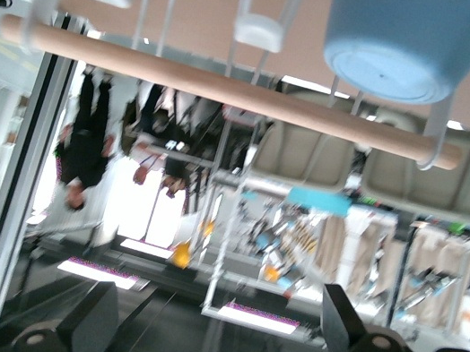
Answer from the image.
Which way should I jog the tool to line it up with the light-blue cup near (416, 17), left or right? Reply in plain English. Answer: To grasp the light-blue cup near (416, 17), the jaws have to slide right.
